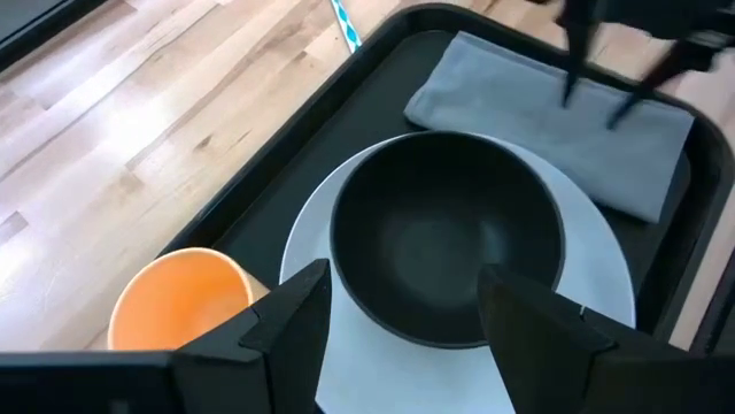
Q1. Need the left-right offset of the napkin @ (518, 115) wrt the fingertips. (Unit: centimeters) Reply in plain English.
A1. Relative to the jaws, the side-to-side position of the napkin @ (518, 115) is 13.5 centimeters to the right.

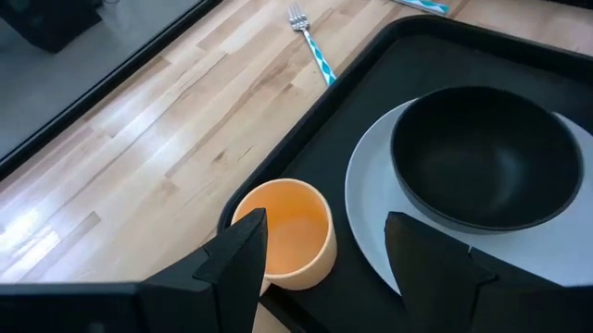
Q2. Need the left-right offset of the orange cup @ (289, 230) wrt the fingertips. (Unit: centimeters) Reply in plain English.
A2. Relative to the jaws, the side-to-side position of the orange cup @ (289, 230) is 2.2 centimeters to the left.

